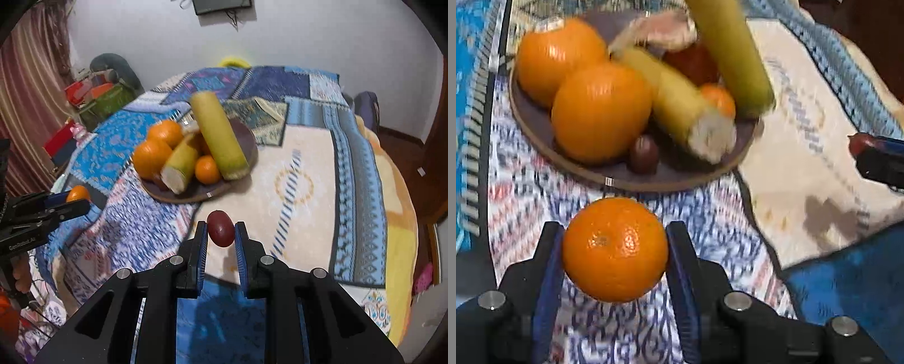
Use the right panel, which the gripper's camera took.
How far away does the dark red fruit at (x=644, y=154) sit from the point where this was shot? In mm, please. 220 mm
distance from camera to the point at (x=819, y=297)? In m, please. 0.219 m
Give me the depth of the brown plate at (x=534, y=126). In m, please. 0.222 m
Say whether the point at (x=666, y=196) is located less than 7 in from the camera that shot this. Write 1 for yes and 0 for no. 0
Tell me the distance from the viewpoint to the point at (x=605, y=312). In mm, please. 181 mm
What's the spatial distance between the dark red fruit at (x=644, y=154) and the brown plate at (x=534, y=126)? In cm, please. 7.6 cm
